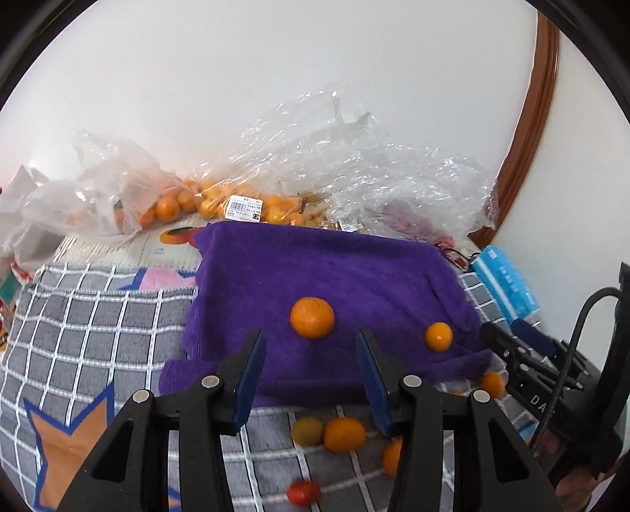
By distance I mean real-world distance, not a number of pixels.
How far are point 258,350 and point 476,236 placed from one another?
2.401 feet

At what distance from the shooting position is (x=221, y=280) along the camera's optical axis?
0.234 m

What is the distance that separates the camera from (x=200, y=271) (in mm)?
230

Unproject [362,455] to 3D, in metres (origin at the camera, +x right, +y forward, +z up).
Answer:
(0.042, 0.156, -0.151)

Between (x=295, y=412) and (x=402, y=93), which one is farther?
(x=402, y=93)

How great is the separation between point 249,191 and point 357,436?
0.328 meters

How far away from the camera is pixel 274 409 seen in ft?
0.572

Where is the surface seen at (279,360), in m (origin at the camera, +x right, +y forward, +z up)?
(-0.028, 0.206, -0.078)

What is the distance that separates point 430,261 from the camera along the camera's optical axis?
1.145 ft

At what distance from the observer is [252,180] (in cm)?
32.6

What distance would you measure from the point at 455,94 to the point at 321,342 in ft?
1.764

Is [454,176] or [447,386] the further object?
[454,176]

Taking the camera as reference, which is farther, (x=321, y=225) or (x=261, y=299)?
(x=321, y=225)

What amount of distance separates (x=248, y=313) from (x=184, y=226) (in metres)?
0.185

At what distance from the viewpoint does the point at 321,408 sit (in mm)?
183

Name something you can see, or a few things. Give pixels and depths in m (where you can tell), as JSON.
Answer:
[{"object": "purple towel", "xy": [335, 267], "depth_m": 0.316}, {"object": "small red tomato", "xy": [304, 492]}, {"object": "grey checked blanket", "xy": [98, 322]}, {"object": "larger mandarin", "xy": [312, 317], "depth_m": 0.216}, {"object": "smaller orange", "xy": [439, 336], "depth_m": 0.238}]

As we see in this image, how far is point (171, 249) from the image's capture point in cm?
27.6

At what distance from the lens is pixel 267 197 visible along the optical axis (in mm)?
337
